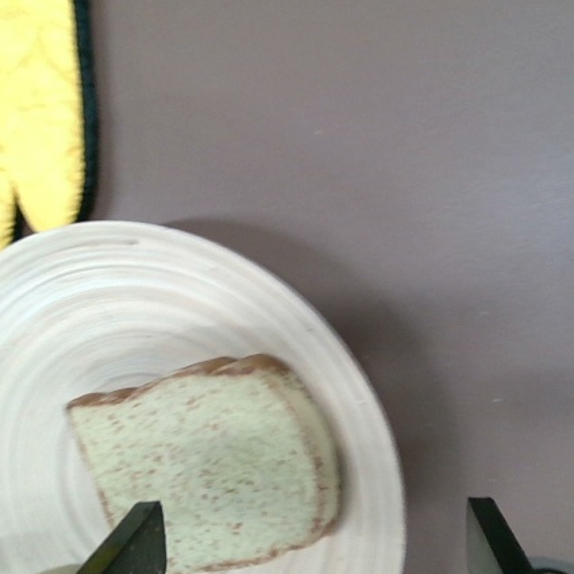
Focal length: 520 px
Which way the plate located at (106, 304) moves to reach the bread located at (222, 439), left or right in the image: right.
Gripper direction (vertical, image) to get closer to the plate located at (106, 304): up.
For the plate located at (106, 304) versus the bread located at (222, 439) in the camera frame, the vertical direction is up.
